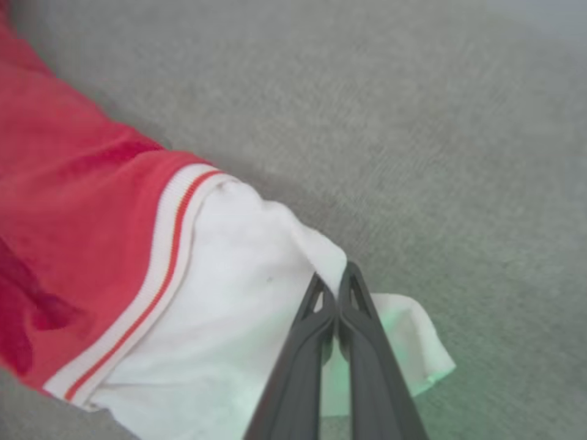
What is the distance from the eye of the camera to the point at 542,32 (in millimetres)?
166

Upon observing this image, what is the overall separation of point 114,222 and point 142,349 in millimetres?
51

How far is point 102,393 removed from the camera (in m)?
0.114

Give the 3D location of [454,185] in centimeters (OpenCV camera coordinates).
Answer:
(8.0, -1.7, 14.2)

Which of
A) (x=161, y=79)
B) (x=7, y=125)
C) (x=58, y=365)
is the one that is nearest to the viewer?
(x=58, y=365)

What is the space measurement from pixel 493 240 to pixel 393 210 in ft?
0.159

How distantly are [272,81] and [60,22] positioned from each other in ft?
0.527

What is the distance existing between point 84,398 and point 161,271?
5.0 cm

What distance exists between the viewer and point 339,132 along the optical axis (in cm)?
15.7

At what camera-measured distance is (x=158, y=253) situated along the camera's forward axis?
122mm

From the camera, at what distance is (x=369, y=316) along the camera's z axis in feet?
0.249

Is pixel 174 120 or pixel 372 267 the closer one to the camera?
pixel 372 267

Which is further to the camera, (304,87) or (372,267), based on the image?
(304,87)

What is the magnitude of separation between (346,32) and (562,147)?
0.138m

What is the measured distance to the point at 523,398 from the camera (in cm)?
11.4

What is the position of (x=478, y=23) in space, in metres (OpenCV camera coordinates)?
(0.114, -0.123, 0.173)

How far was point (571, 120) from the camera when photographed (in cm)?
14.6

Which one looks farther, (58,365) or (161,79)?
(161,79)

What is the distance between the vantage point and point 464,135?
0.490 ft

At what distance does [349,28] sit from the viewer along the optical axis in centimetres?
18.1

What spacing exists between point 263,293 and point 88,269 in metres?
0.072

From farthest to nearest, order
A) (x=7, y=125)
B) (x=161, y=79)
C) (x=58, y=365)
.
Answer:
1. (x=161, y=79)
2. (x=7, y=125)
3. (x=58, y=365)

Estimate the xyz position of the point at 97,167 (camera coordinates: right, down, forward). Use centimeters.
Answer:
(-8.3, -2.2, 13.8)
